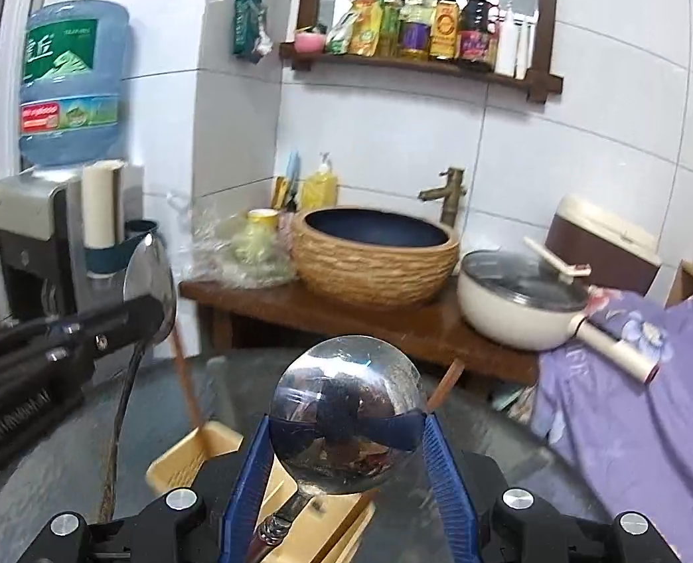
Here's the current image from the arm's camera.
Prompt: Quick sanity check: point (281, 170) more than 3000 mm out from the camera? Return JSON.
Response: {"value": false}

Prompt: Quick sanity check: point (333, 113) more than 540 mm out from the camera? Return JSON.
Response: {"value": true}

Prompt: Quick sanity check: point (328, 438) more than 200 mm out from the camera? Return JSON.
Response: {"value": false}

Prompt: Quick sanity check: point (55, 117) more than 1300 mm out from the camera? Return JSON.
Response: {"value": false}

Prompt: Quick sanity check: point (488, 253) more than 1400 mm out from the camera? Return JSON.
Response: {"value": false}

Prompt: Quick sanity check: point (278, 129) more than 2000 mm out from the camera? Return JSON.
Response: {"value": false}

